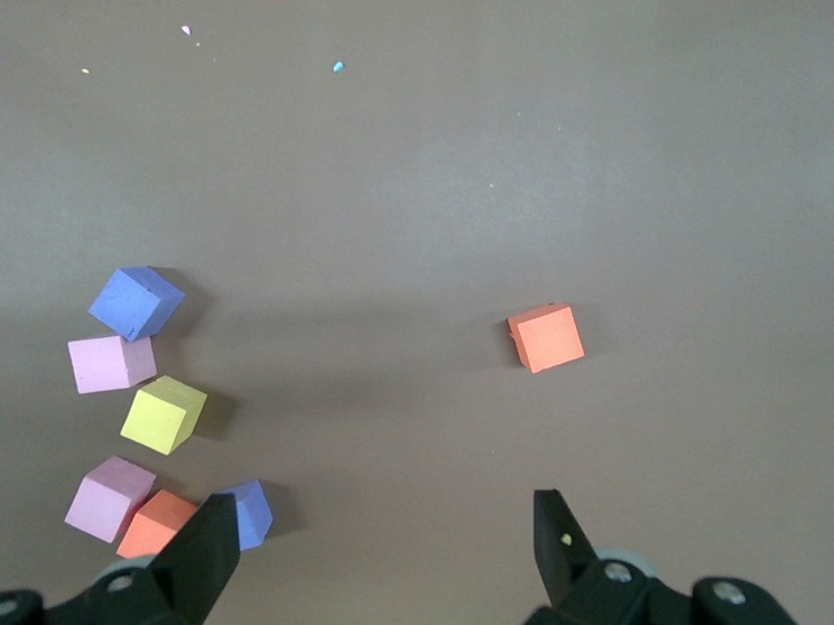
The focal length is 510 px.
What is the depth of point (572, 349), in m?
0.557
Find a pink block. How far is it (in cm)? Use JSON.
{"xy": [114, 488], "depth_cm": 58.4}
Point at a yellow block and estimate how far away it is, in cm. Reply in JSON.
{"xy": [163, 416], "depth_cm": 56.3}
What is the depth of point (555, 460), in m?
0.639
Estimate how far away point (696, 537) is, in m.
0.654
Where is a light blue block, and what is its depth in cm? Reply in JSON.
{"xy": [137, 300], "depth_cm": 55.1}
